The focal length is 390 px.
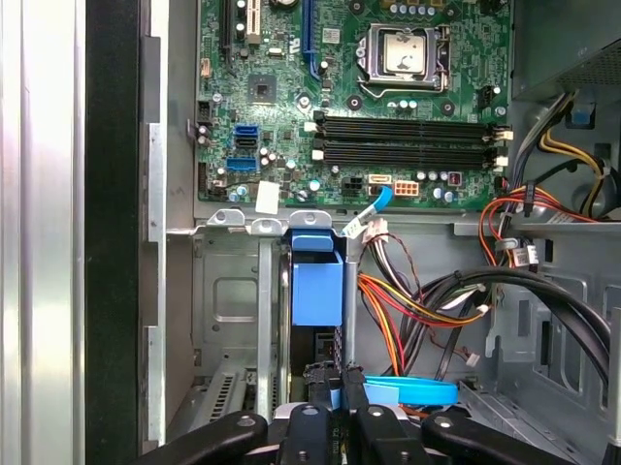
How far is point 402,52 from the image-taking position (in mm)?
299

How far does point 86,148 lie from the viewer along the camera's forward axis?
0.136 metres

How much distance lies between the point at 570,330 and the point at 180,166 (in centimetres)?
25.8

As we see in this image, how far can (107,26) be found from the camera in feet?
0.443

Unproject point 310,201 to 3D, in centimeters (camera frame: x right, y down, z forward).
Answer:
(0.0, -2.8, 30.1)

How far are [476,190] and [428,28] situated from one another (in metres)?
0.135

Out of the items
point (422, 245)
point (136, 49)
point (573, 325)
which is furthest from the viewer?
point (422, 245)

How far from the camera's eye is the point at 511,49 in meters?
0.312

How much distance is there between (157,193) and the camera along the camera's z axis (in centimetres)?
14.4

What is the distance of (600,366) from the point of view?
0.195 metres

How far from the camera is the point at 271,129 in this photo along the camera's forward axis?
0.296 meters

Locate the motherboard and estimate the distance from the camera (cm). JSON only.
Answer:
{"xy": [369, 97], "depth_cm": 30.1}

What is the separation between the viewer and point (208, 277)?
310 millimetres

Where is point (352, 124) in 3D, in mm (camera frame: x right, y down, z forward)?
(33, -87, 297)

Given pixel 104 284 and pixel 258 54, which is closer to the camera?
pixel 104 284

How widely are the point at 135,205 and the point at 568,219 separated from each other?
282mm

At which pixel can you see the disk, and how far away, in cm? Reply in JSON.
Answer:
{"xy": [317, 291], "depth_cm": 16.0}

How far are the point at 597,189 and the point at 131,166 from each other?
30.4 centimetres

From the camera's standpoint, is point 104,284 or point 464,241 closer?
point 104,284
